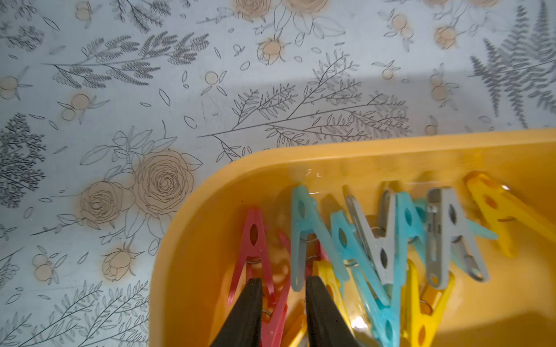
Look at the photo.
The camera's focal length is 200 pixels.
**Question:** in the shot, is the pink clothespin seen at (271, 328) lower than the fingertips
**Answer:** yes

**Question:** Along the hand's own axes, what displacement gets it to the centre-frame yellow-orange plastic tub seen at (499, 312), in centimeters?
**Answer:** right by 14.5, down by 4.7 and forward by 1.3

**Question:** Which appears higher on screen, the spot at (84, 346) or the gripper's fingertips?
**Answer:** the gripper's fingertips

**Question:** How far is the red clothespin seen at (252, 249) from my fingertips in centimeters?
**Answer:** 2.8

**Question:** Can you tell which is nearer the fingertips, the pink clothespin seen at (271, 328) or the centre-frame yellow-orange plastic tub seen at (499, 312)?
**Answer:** pink clothespin

